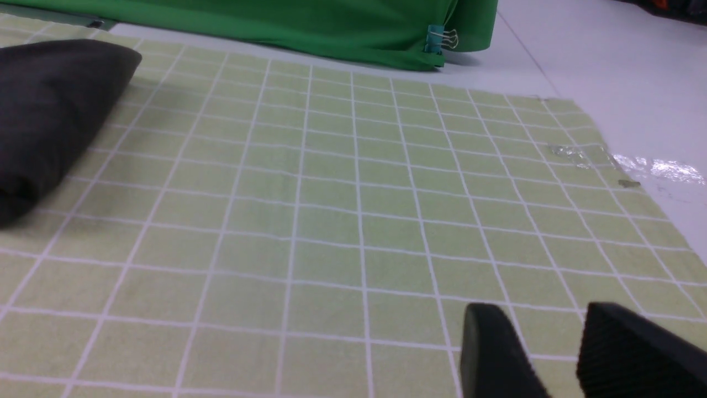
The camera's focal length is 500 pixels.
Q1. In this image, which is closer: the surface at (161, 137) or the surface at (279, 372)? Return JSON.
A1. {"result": "surface at (279, 372)"}

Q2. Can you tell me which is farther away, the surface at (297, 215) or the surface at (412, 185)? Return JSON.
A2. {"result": "surface at (412, 185)"}

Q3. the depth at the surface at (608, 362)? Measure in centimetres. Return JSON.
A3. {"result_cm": 9.7}

